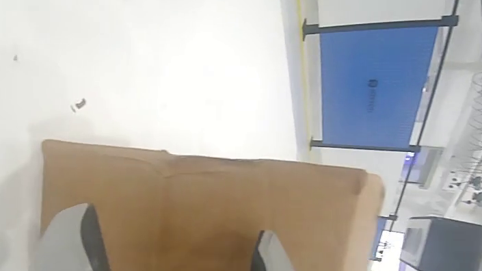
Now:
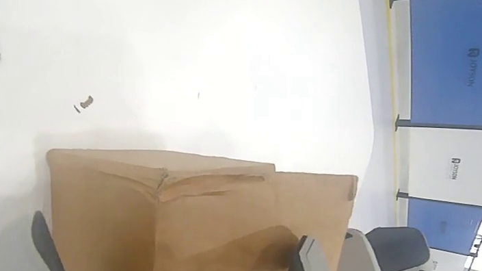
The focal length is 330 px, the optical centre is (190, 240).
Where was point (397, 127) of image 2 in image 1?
[311, 147]
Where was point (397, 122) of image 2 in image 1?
[311, 142]
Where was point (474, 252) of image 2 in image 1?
[379, 257]
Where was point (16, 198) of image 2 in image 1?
[18, 185]
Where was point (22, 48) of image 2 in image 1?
[29, 52]
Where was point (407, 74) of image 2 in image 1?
[318, 100]
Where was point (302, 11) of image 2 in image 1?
[242, 40]
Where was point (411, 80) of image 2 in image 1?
[321, 106]
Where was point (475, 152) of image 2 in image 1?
[376, 170]
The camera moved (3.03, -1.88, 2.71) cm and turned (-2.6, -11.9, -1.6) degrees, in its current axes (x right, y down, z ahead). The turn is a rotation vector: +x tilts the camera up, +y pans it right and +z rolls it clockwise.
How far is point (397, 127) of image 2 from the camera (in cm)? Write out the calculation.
Same point in image 1: (311, 147)
Lens distortion: too large to triangulate
Depth by eye ≈ 350.1 cm
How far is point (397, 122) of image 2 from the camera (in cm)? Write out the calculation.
Same point in image 1: (311, 142)
Lens distortion: too large to triangulate
Depth by eye ≈ 344.1 cm
